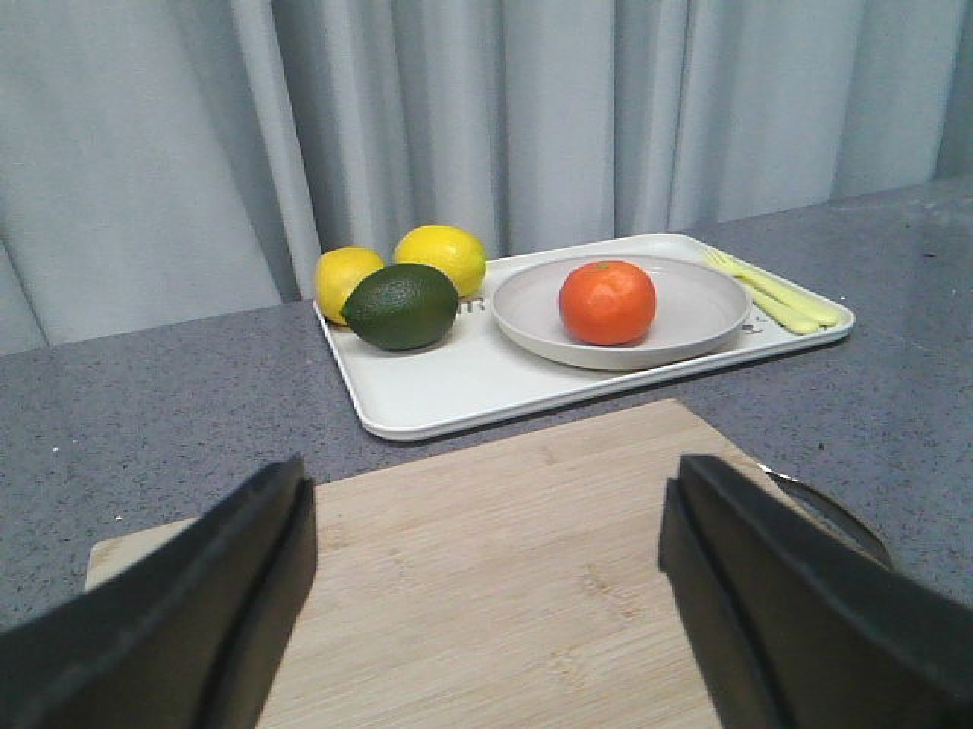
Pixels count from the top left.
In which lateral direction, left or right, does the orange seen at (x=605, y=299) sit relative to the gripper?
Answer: right
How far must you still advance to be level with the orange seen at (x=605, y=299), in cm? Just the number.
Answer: 39.5
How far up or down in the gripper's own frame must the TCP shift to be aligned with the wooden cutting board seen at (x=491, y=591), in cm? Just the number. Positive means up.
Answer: -14.3
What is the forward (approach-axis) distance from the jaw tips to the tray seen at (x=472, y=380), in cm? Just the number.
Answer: 37.7
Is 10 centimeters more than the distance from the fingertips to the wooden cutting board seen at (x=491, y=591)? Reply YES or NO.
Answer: NO
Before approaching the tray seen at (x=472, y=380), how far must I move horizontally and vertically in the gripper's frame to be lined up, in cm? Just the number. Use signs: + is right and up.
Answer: (-0.5, -14.0)
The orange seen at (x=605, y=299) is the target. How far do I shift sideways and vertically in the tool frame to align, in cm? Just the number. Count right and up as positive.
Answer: (8.8, -8.8)
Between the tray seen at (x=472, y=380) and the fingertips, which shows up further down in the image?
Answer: the fingertips
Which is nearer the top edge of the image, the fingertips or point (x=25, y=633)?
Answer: the fingertips
